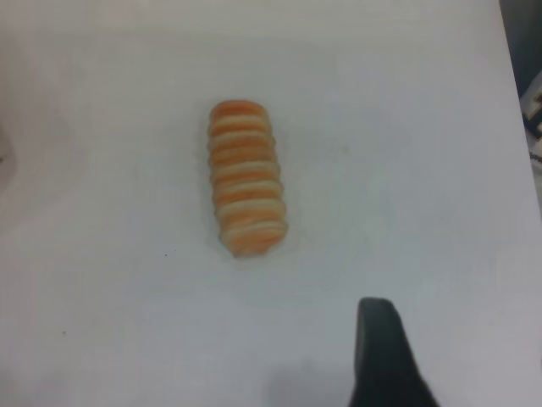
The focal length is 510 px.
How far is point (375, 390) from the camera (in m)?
0.086
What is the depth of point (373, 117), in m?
0.518
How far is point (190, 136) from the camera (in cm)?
49.5
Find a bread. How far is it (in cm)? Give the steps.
Location: (246, 178)
Edges: (235, 100), (255, 254)
Span in pixels = sqrt((255 - 235)^2 + (254 - 100)^2) = 155 px
Physical span ≈ 14.2 cm
Distance from the camera = focal length * physical span / span in pixels = 510 * 14.2 / 155 = 46.7 cm
